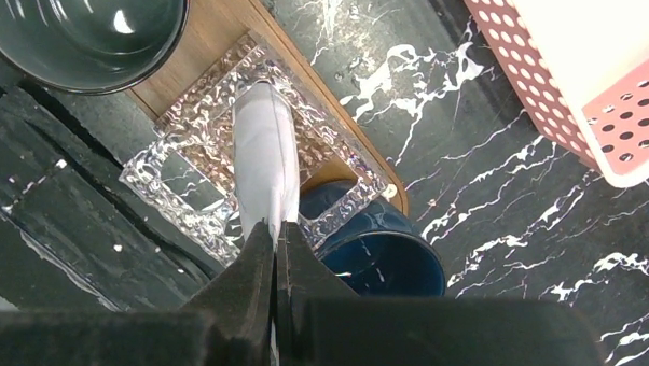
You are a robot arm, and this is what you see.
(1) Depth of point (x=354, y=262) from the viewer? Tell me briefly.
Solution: Close to 14.0 inches.
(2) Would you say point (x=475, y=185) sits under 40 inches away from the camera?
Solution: Yes
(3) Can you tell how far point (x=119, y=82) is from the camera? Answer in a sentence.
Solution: It's roughly 7.8 inches from the lens.
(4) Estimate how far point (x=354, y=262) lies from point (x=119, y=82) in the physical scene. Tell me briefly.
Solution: Roughly 8.6 inches.
